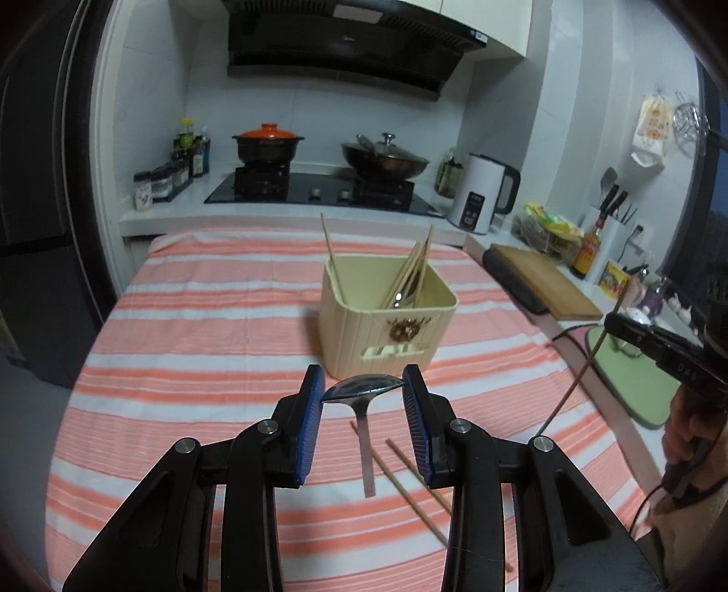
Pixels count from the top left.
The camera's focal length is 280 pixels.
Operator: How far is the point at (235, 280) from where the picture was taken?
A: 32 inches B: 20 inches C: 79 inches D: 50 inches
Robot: B
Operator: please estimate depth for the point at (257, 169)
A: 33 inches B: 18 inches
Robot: A
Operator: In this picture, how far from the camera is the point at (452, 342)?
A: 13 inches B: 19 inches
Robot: B
